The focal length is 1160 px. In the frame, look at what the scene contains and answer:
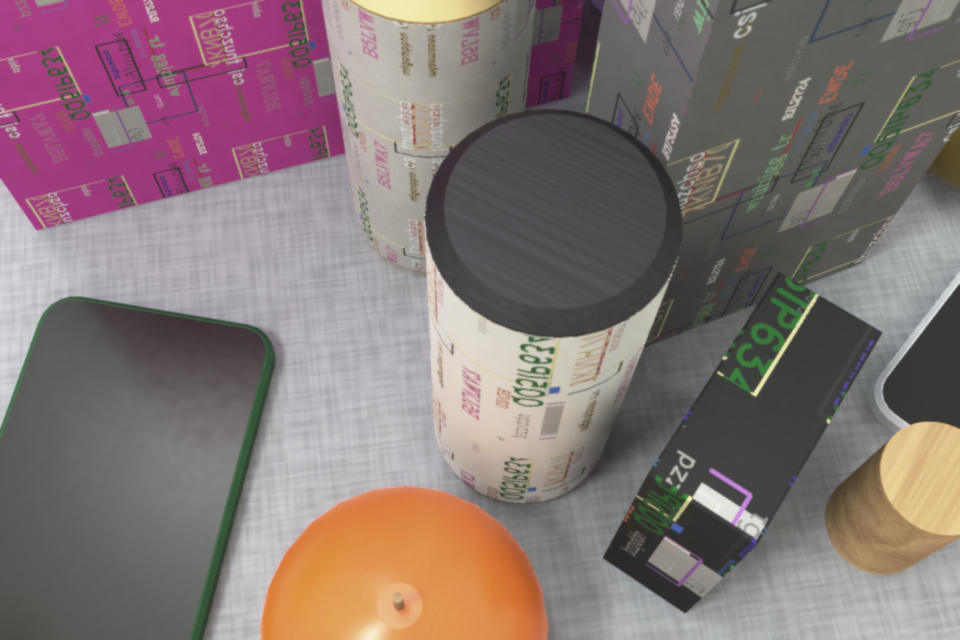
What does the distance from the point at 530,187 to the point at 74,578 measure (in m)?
0.183

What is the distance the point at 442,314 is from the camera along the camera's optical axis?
24.8 cm

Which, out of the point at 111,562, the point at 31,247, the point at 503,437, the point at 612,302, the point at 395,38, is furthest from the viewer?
the point at 31,247

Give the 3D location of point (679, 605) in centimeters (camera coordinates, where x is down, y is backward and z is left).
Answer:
(8.1, -32.9, -5.7)

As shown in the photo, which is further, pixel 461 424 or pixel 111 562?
pixel 111 562

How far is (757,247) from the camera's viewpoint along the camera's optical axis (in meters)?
0.327

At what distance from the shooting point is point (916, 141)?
0.304 meters

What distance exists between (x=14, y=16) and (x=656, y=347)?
208 mm

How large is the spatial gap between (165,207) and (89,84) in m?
0.067

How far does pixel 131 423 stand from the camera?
0.345 meters

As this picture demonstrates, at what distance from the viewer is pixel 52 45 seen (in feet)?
1.001

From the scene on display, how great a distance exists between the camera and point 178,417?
34.6cm

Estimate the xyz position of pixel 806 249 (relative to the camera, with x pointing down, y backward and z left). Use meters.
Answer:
(-0.021, -0.345, -0.097)

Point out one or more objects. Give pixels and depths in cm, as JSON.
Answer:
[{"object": "can", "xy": [541, 294], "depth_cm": 22.6}]

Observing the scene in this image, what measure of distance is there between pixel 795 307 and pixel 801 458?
38 mm

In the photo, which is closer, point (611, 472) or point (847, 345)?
point (847, 345)

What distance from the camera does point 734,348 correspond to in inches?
10.71

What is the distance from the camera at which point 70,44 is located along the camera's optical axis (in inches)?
12.08
